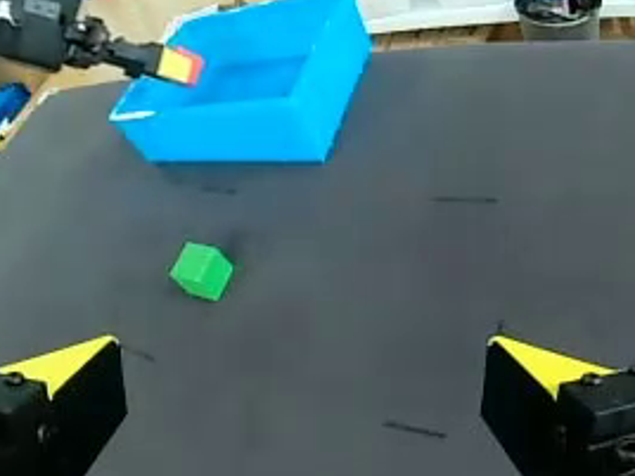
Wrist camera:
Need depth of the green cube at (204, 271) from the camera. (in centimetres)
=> ~36 centimetres
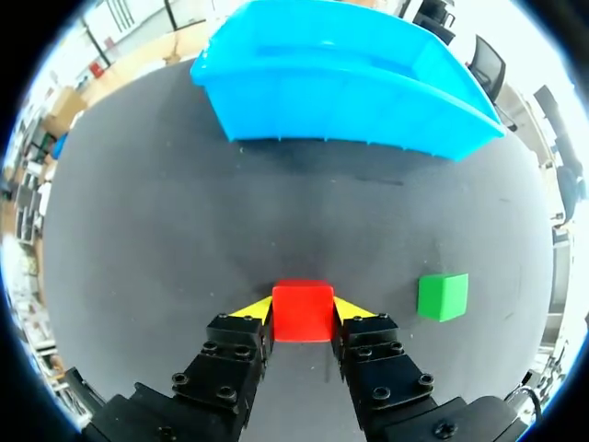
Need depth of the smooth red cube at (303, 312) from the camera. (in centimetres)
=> ~9 centimetres
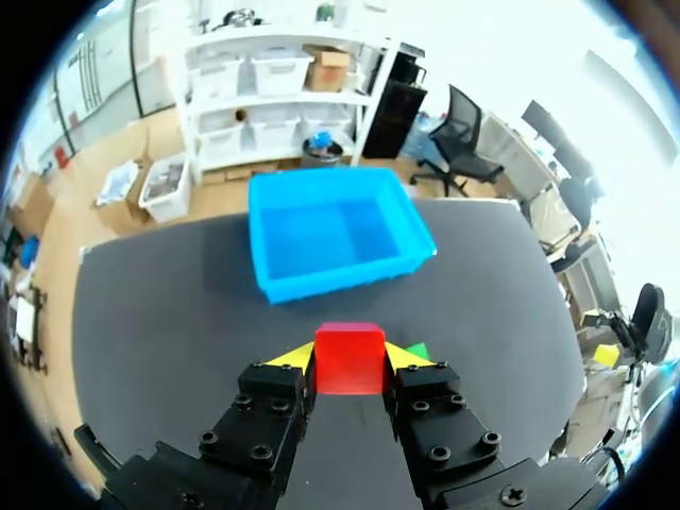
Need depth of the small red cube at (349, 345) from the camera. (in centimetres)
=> ~10 centimetres
